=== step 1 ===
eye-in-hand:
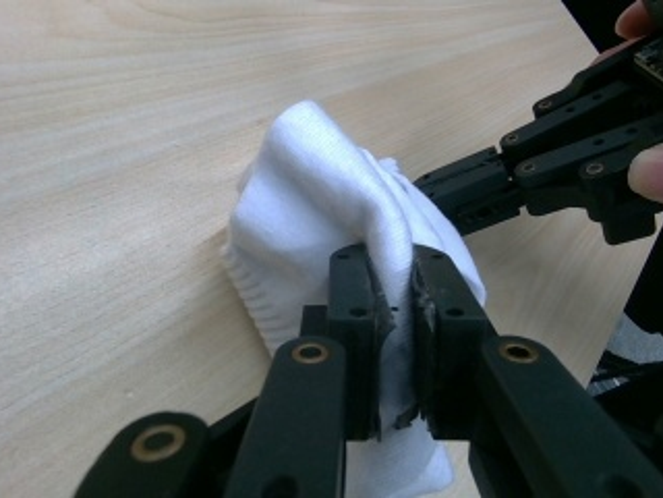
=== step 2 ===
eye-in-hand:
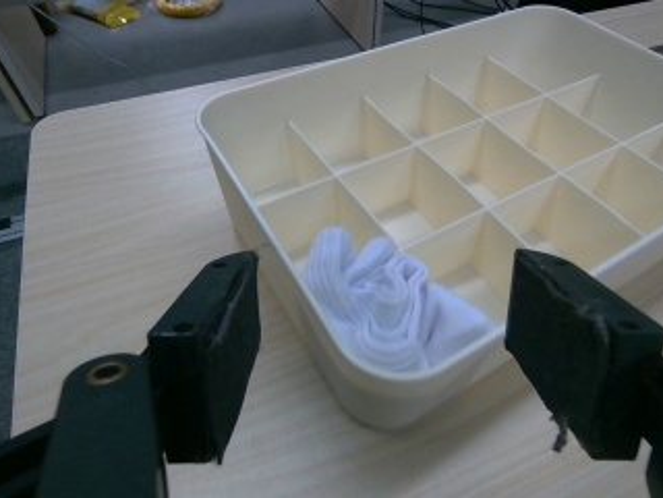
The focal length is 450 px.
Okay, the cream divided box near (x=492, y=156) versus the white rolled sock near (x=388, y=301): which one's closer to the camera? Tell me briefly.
The white rolled sock, by the look of it.
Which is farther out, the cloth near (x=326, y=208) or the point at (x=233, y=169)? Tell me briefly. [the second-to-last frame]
It would be the point at (x=233, y=169).
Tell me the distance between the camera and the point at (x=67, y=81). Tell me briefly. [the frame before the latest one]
Its depth is about 15.0 centimetres.
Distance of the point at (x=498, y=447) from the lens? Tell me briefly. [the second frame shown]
Somewhere near 21.0 centimetres.
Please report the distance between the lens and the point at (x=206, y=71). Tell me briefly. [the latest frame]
Around 166.0 centimetres.
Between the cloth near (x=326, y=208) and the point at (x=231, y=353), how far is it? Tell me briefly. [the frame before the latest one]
That's roughly 7.1 centimetres.
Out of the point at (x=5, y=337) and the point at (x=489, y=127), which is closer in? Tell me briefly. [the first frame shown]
The point at (x=5, y=337) sits closer.
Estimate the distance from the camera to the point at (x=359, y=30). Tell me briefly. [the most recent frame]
Around 171.3 centimetres.
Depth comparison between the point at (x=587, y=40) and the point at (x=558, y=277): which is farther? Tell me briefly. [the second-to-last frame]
The point at (x=587, y=40) is farther.
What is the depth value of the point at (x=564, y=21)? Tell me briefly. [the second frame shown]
32.9 centimetres.
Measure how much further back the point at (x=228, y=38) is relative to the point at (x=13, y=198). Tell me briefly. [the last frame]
Something like 59.9 centimetres.
